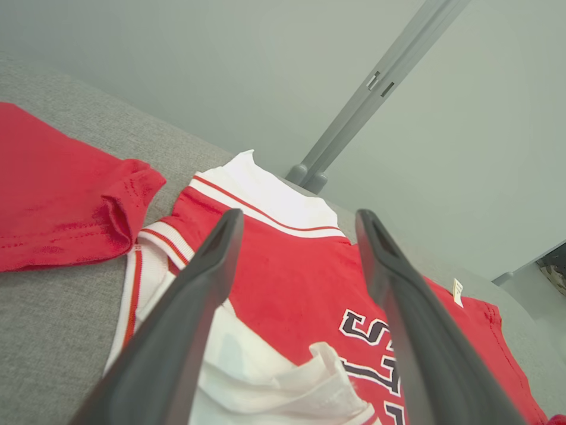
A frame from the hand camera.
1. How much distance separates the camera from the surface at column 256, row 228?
Roughly 23.3 centimetres from the viewpoint.
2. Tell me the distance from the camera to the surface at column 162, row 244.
It's about 16.8 centimetres away.
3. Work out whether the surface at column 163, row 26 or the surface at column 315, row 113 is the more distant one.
The surface at column 315, row 113, by depth.
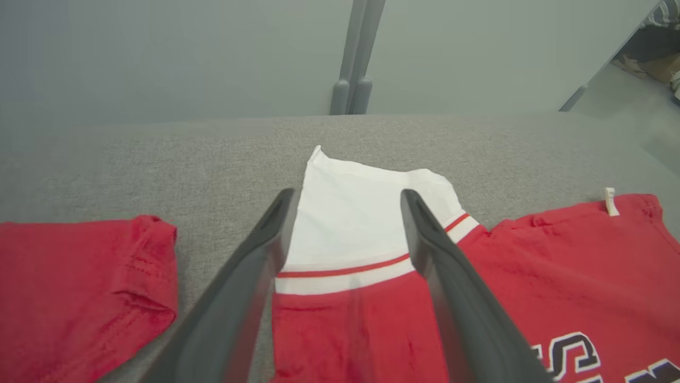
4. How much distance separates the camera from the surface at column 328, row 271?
Roughly 16.9 centimetres from the viewpoint.
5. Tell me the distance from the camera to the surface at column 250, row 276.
It's about 7.1 centimetres away.
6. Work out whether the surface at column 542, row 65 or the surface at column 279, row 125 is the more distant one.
The surface at column 542, row 65, by depth.
